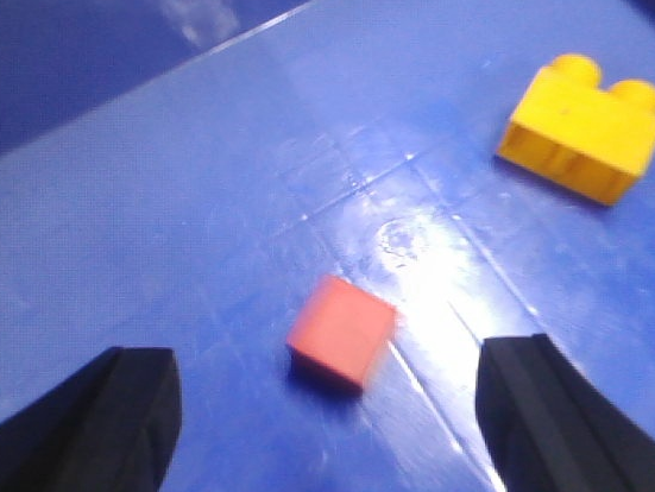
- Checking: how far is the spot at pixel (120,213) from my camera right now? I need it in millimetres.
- In camera coordinates, the spot at pixel (120,213) has a depth of 300 millimeters.
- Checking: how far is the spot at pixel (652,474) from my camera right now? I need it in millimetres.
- In camera coordinates, the spot at pixel (652,474) has a depth of 73 millimeters.
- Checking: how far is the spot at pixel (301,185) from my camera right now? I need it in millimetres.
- In camera coordinates, the spot at pixel (301,185) has a depth of 300 millimeters.
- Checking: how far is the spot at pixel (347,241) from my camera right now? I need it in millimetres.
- In camera coordinates, the spot at pixel (347,241) has a depth of 284 millimeters.
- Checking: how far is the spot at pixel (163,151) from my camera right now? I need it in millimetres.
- In camera coordinates, the spot at pixel (163,151) has a depth of 312 millimeters.
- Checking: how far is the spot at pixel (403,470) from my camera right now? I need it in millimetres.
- In camera coordinates, the spot at pixel (403,470) has a depth of 241 millimeters.
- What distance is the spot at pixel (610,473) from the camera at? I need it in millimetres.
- The z-distance from the camera to the spot at pixel (610,473) is 74 millimeters.
